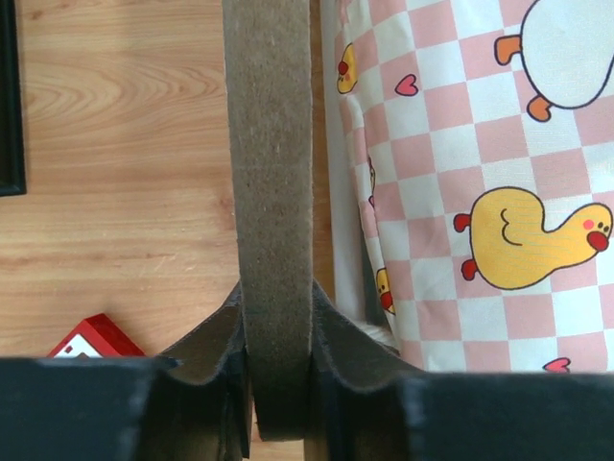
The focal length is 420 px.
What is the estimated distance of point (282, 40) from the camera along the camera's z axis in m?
0.067

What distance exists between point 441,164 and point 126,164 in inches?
8.81

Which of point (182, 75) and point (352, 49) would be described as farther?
point (182, 75)

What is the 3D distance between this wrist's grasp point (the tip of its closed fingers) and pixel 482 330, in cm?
13.5

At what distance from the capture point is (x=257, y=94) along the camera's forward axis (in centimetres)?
6.9

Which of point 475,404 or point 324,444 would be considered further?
point 324,444

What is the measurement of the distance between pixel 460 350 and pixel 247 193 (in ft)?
0.647

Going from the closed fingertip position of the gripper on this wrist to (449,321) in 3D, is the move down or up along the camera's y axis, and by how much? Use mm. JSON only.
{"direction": "down", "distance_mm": 31}

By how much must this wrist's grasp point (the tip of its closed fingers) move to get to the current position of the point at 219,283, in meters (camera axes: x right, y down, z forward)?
(-0.056, 0.021, 0.157)

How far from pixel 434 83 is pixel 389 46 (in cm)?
3.3

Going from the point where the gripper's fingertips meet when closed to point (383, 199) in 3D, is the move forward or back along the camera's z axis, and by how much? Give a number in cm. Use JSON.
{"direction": "forward", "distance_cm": 9.5}

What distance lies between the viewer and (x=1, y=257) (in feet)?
0.965

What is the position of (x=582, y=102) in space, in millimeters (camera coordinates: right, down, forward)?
(138, -64, 215)

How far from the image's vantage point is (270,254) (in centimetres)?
7.8

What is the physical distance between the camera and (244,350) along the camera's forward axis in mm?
85

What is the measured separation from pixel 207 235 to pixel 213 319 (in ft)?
0.708

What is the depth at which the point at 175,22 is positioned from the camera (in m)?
0.315

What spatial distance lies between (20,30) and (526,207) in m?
0.373

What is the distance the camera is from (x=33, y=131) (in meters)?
0.301

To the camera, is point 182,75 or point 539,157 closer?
point 539,157

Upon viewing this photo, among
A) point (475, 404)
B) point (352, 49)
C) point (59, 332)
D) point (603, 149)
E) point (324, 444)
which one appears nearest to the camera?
point (475, 404)

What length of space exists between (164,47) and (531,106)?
0.840ft

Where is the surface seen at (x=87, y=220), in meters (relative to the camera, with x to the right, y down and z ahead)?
(-0.165, -0.008, 0.301)

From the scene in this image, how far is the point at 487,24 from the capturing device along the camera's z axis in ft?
0.721

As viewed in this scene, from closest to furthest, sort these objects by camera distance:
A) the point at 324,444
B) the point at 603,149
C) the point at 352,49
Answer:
the point at 324,444 → the point at 603,149 → the point at 352,49

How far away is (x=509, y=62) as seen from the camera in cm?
21.9

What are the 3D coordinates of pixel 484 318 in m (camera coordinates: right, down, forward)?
(0.095, 0.047, 0.227)
